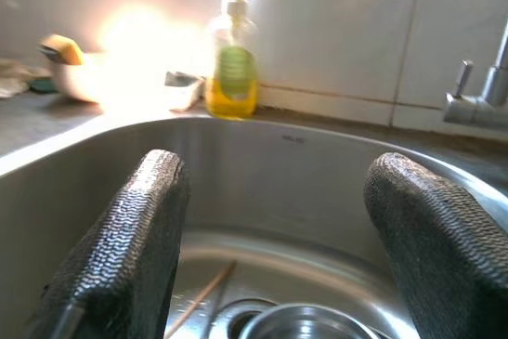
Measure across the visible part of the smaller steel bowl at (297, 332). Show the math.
Physical size ≈ 13.6 cm
Opposite edges: (242, 332), (374, 332)
Apparent size = 374 - 242 = 132 px
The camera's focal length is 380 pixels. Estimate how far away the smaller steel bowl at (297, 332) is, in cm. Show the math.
Distance = focal length · physical size / apparent size = 380 · 13.6 / 132 = 39.2 cm
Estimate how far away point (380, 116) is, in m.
0.509
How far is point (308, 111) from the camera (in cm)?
53.8
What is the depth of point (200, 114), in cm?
51.2
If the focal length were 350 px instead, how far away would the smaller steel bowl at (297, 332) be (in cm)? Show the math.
Distance = focal length · physical size / apparent size = 350 · 13.6 / 132 = 36.1 cm
